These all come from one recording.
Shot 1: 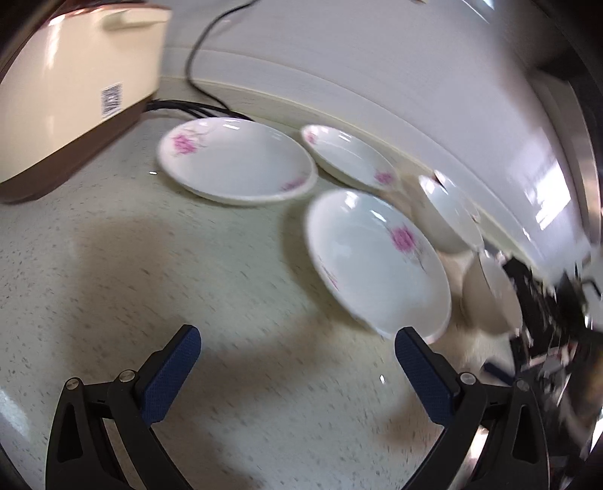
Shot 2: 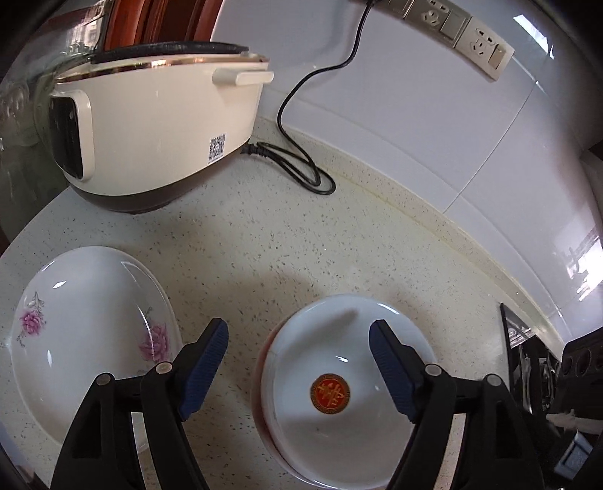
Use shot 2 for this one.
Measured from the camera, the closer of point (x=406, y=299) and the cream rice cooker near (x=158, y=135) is the cream rice cooker near (x=158, y=135).
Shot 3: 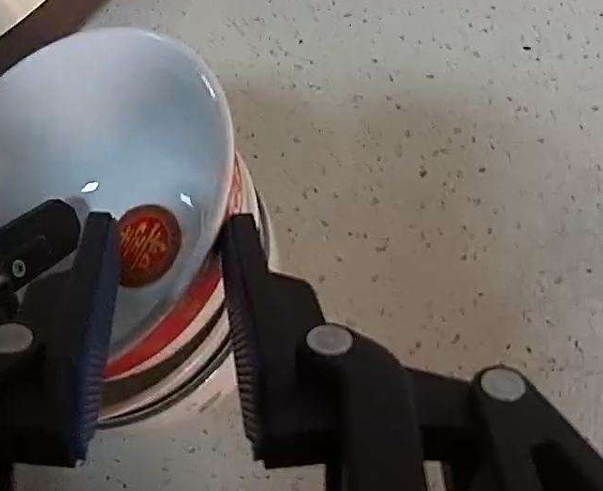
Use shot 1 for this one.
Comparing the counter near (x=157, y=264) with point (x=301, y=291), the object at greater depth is point (x=301, y=291).
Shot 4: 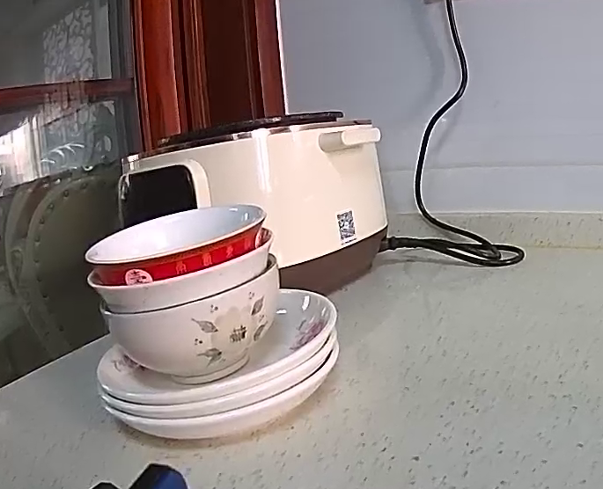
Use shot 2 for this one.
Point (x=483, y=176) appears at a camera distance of 0.28 m.
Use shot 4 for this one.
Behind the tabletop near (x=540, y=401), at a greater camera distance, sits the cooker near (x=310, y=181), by 0.21 m.
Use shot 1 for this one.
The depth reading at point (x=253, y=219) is 0.18 m.
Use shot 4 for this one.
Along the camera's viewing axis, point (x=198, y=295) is 0.25 m out.
